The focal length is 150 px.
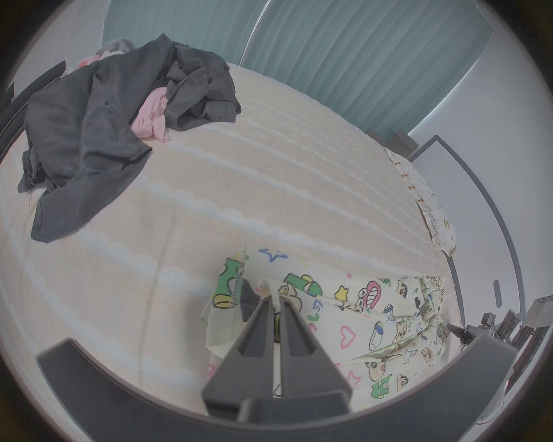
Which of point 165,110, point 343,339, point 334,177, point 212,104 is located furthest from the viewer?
point 334,177

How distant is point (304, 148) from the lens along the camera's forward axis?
308 millimetres

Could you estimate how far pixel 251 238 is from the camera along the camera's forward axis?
15.5 centimetres

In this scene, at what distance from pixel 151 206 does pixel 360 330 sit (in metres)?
0.242

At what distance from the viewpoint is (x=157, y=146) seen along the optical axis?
15.9 centimetres

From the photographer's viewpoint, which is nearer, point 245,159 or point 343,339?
point 343,339

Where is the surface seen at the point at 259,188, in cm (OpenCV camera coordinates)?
(-2.1, -4.3, 19.4)

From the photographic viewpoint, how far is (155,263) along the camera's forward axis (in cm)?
10.5

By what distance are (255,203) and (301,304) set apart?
4.77 inches

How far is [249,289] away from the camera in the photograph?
0.354 ft

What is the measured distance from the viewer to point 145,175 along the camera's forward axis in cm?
13.5

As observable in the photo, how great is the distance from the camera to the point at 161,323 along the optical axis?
0.084 m

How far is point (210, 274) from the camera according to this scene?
0.397 feet

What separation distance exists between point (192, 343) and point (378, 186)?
556 millimetres

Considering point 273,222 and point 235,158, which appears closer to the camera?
point 273,222

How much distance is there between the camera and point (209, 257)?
0.421ft

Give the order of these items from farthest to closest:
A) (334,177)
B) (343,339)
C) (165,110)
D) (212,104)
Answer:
(334,177)
(212,104)
(165,110)
(343,339)

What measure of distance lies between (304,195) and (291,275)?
5.15 inches

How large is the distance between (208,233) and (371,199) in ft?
1.192

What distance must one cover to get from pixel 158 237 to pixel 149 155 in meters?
0.118

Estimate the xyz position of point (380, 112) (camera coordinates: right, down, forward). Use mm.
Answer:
(988, -1025, 1017)

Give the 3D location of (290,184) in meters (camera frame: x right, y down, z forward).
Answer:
(0.023, -0.055, 0.222)

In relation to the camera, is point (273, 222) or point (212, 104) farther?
point (212, 104)
